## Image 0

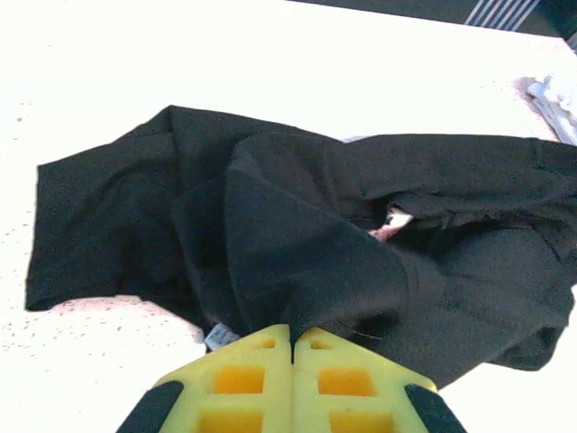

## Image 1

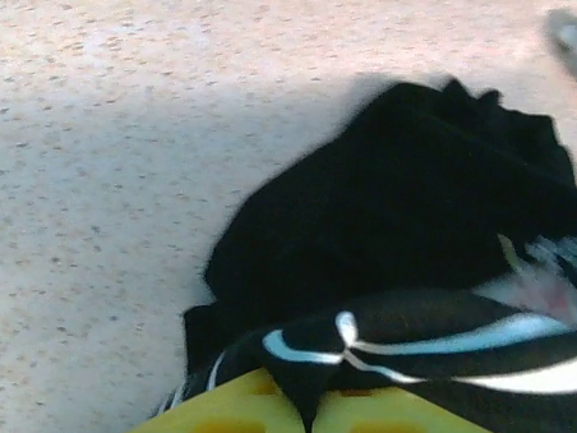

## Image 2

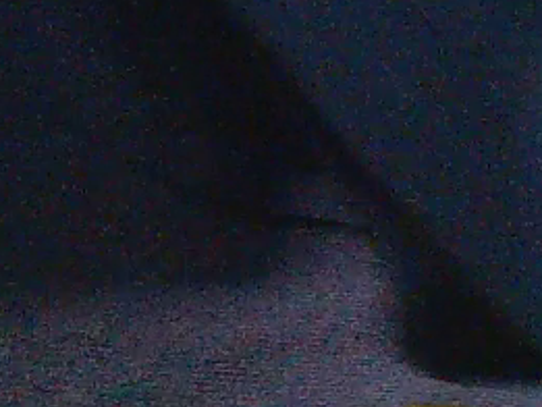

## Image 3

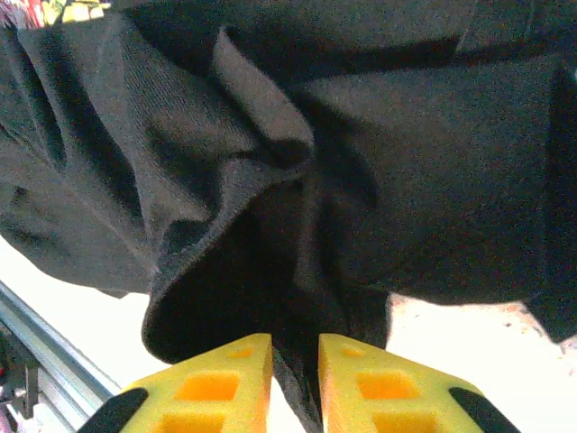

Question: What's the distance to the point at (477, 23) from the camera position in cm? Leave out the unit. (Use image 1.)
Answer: 46.1

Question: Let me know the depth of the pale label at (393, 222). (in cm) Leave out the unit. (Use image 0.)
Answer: 30.5

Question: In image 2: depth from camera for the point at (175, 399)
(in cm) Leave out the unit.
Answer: 10.6

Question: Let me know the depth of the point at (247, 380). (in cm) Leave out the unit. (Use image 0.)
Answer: 7.2

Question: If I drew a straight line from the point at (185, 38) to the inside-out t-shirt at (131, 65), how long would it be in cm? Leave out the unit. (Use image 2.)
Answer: 0.7

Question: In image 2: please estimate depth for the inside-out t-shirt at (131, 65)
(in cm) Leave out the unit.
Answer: 8.7

